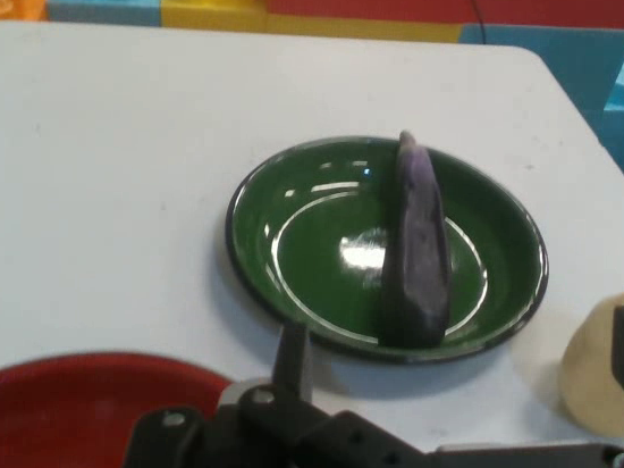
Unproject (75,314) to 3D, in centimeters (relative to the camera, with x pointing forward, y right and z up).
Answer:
(43.3, -14.6, -4.9)

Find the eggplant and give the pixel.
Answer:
(418, 242)

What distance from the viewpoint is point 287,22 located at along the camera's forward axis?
3.276 ft

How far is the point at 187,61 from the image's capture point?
67.7 cm

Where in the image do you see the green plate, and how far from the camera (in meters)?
(286, 219), 0.512 meters

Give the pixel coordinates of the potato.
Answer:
(604, 366)

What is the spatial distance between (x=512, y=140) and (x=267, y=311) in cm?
33.7

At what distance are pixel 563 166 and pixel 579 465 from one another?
1.814 ft

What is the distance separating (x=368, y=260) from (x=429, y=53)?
34.7 cm

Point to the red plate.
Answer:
(72, 412)

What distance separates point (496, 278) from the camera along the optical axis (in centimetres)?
48.6

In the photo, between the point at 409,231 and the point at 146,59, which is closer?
the point at 409,231

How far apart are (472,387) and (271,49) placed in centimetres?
43.3

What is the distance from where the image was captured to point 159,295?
45.0 centimetres

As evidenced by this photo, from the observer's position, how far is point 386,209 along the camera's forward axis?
1.766ft

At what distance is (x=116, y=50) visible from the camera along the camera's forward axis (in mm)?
679

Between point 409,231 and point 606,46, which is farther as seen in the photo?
point 606,46

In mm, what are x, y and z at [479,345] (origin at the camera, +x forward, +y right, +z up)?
(412, 101, -67)

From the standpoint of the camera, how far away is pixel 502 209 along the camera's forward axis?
0.515 metres

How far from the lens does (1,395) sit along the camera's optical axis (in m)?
0.355

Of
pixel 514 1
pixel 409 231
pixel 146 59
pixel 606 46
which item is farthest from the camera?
pixel 606 46
